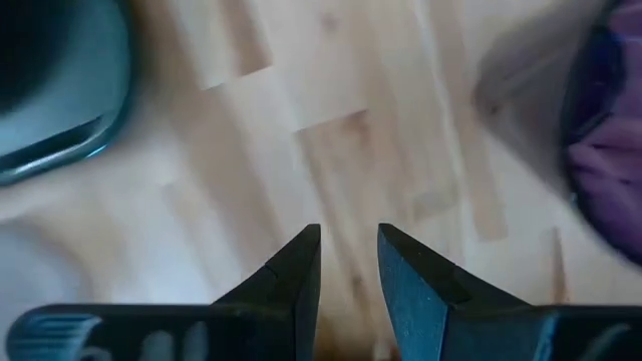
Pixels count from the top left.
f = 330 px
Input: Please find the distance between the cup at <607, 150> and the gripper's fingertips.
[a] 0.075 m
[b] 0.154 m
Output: b
